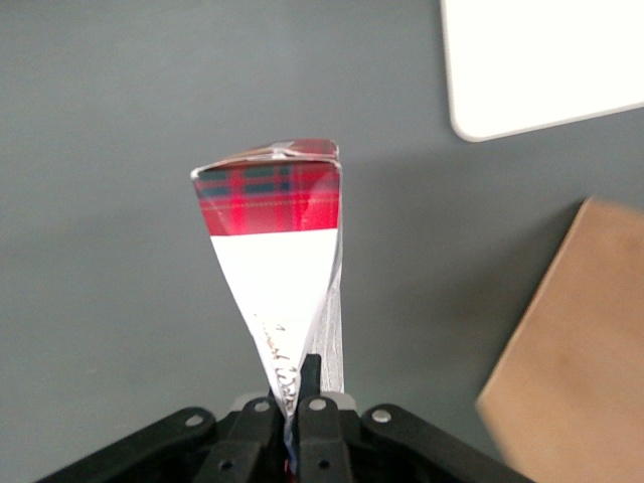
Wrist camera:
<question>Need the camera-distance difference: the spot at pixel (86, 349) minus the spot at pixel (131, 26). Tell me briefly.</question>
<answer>Looks like 15.2 centimeters.</answer>
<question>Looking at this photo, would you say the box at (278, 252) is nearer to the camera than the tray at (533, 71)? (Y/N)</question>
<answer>Y</answer>
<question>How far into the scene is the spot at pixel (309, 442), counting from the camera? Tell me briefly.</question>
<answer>Maybe 9.2 centimeters.</answer>
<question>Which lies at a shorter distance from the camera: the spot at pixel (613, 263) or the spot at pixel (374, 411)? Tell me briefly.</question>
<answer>The spot at pixel (374, 411) is closest.</answer>
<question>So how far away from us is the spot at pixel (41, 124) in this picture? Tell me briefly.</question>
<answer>Maybe 45.5 centimeters.</answer>
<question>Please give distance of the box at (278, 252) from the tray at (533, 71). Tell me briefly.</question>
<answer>Around 46.4 centimeters, point to point.</answer>
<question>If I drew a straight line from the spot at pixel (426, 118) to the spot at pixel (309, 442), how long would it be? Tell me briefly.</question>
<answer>I get 44.9 centimeters.</answer>
